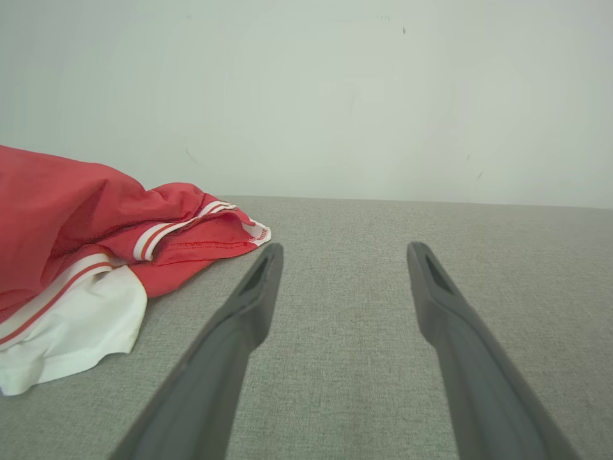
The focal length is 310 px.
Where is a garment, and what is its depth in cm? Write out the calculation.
Location: (64, 243)
Edge pixels: (77, 372), (104, 166)
Span in pixels = √((104 - 77)² + (372 - 166)²) = 208 px
Physical span ≈ 16.3 cm
Depth = focal length · physical span / span in pixels = 310 · 16.3 / 208 = 24.3 cm
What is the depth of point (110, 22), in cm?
51.7
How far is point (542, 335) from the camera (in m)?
0.242
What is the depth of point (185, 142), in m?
0.614
